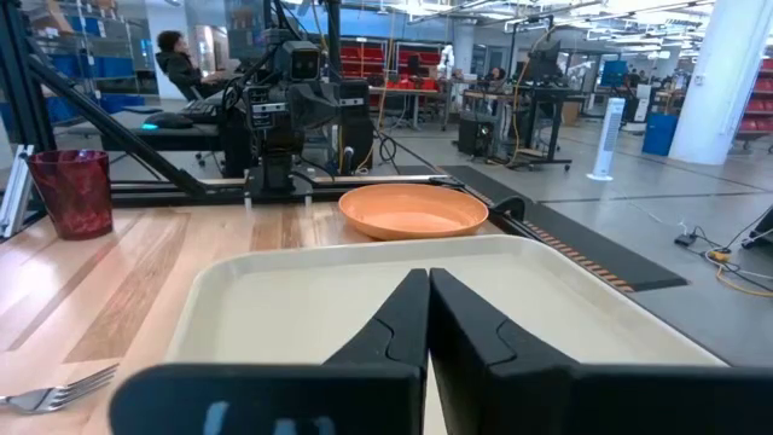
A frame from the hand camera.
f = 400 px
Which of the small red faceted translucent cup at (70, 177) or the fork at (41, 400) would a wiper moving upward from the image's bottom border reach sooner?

the fork

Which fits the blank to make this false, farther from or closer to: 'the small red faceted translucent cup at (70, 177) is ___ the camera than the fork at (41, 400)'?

closer to

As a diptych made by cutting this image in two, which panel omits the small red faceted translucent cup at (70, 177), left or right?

right

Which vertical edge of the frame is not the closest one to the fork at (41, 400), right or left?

right

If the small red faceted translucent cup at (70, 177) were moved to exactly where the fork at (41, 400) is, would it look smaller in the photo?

no

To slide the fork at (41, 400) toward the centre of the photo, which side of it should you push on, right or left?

left

